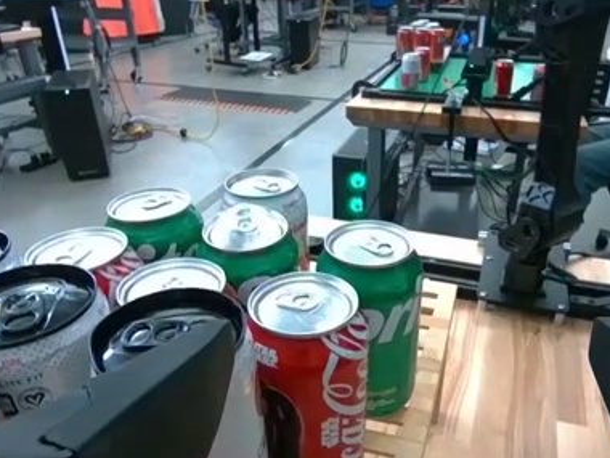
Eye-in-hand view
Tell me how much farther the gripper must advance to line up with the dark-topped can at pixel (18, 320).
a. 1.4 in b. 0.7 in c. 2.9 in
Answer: c
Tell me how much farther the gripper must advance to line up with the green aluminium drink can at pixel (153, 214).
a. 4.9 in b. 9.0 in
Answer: b
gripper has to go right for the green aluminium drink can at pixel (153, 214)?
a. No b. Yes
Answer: a
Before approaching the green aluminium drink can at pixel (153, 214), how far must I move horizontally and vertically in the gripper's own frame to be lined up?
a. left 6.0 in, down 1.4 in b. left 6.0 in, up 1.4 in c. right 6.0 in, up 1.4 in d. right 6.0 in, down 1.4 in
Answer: a
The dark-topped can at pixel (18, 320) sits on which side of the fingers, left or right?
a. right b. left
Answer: b
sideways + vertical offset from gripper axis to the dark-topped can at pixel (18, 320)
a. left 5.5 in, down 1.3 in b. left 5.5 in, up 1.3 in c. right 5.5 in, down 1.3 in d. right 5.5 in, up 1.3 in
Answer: a
